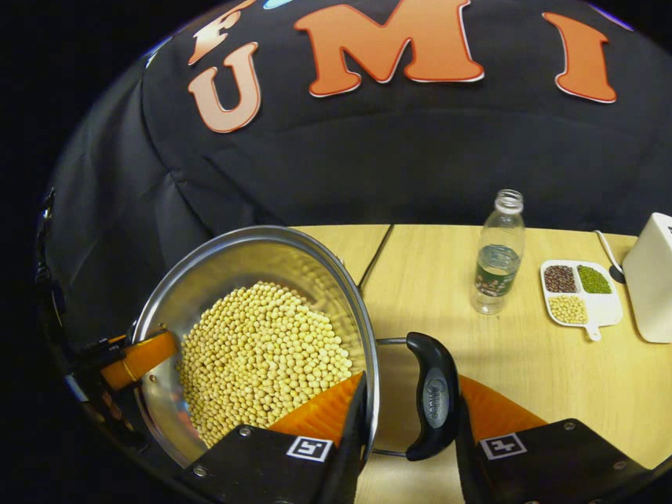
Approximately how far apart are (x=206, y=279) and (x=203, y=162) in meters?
0.567

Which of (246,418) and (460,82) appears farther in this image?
(460,82)

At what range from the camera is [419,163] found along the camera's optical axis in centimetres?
42.8

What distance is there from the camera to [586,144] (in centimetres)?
23.2

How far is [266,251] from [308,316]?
0.233 feet

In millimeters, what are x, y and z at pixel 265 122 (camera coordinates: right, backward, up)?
(-174, -464, 313)

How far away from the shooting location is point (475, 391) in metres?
0.091

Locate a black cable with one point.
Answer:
[378, 253]

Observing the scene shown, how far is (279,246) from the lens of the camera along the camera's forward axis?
0.647 feet

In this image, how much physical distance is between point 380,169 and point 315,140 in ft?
0.500

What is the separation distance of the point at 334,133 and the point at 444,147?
0.213 meters

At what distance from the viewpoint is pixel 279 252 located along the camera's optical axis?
0.663 feet

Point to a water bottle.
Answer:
[498, 252]

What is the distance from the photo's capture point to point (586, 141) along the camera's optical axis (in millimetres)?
229

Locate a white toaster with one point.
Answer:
(671,276)

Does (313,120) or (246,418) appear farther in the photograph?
(313,120)

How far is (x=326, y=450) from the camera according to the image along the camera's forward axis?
6.0 centimetres

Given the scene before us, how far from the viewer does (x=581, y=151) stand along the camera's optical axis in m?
0.249

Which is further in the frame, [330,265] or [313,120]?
[313,120]

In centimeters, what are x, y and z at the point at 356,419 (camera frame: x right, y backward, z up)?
(0.3, -8.4, -8.0)

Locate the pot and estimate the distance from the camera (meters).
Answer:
(245,269), 0.232 meters
